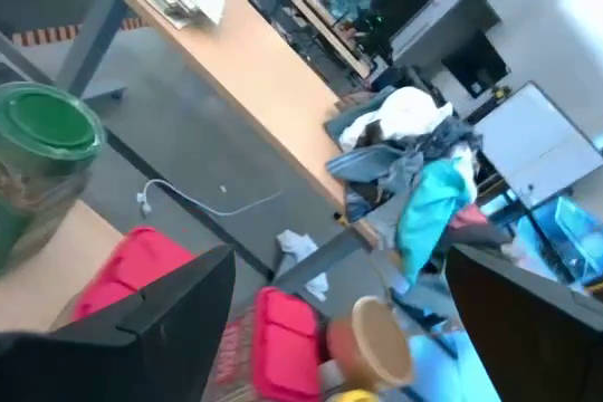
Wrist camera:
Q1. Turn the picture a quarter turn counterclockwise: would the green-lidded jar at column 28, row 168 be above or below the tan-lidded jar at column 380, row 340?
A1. below

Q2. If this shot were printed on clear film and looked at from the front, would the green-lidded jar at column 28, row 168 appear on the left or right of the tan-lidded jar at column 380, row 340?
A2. left

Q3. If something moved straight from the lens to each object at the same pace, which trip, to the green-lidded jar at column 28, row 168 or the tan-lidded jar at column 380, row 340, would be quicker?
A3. the green-lidded jar

